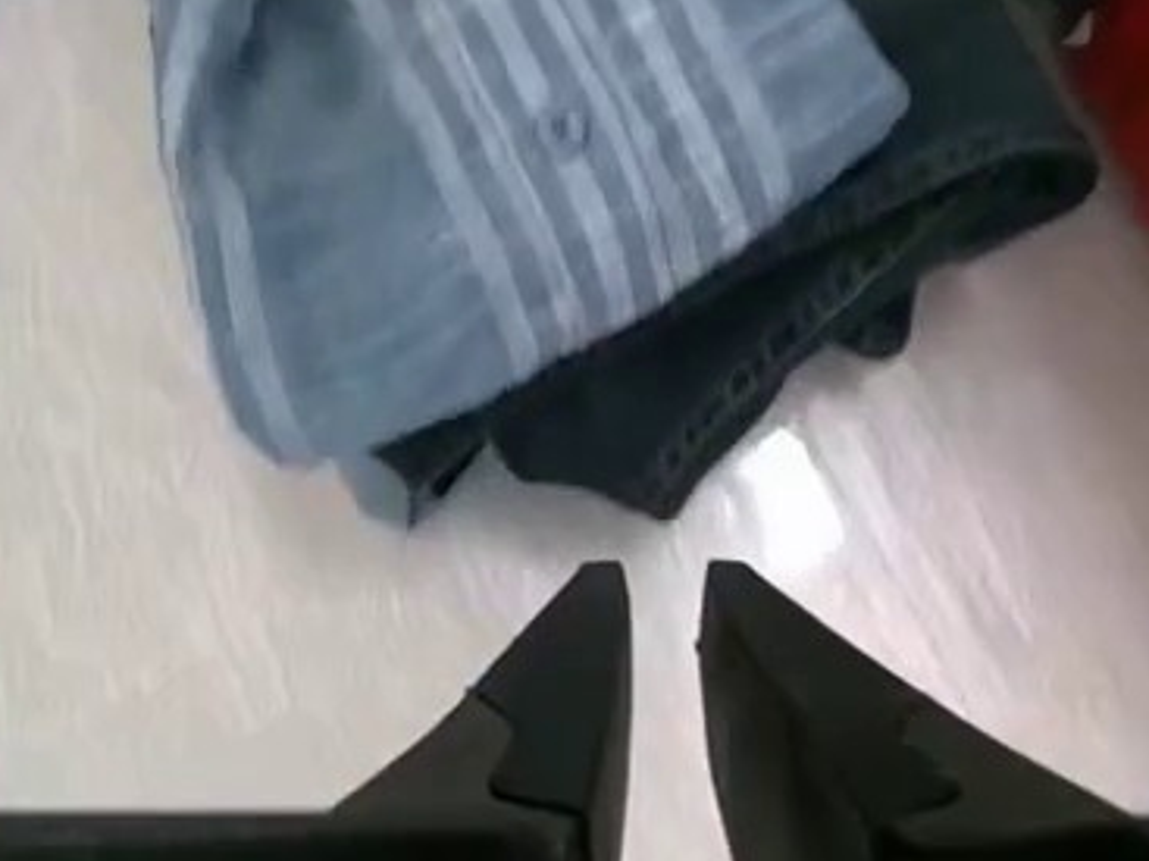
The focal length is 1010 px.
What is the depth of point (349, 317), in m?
0.310
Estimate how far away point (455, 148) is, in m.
0.293
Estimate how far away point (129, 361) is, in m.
0.436
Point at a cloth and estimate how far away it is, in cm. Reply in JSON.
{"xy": [527, 73], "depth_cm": 28.6}
